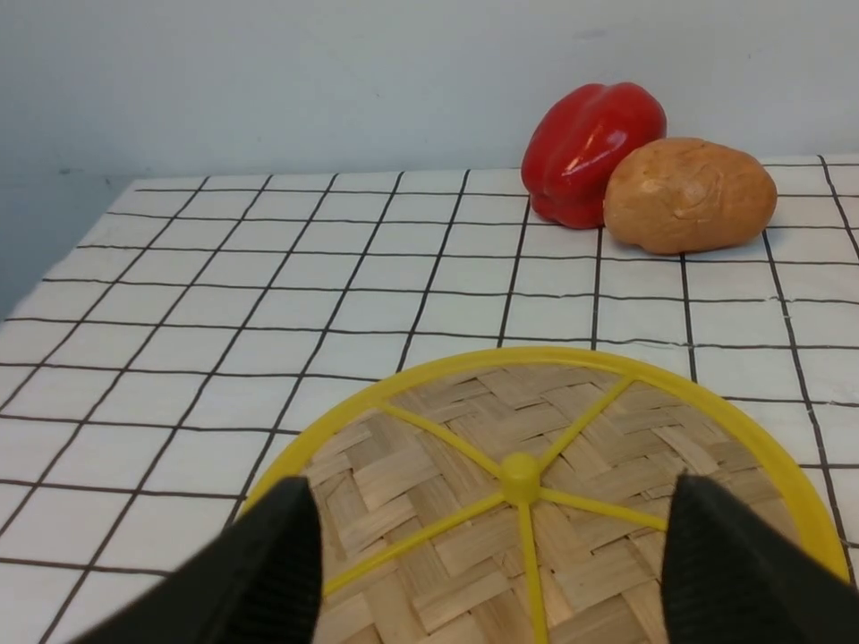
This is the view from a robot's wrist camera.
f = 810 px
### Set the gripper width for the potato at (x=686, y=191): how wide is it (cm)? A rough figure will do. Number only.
6

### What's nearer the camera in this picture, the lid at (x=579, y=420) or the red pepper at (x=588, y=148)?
lid

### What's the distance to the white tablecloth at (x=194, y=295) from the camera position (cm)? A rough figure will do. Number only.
47

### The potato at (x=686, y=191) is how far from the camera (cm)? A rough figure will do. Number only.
42

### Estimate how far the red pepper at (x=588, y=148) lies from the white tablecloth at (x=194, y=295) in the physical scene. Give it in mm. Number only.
241

